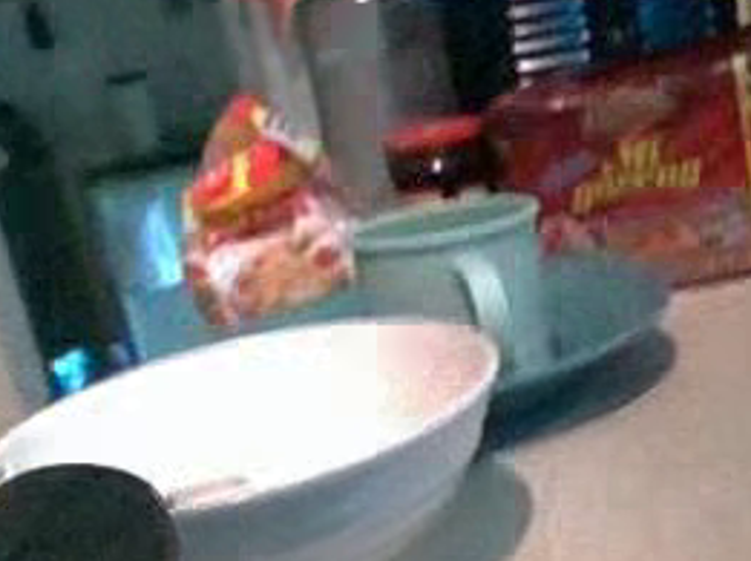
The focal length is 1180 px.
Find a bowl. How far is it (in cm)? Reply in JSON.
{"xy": [292, 487], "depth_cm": 29.6}
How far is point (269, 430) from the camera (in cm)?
42.2
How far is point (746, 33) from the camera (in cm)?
61.3
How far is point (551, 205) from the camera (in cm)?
62.2
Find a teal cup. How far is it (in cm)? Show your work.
Location: (458, 260)
Opposite edges: (366, 299), (543, 281)
Size in pixels = √((543 − 366)² + (299 − 281)²) = 178 px
Actual size ≈ 7.3 cm
Distance from the camera = focal length × actual size / size in pixels = 1180 × 7.3 / 178 = 48.4 cm
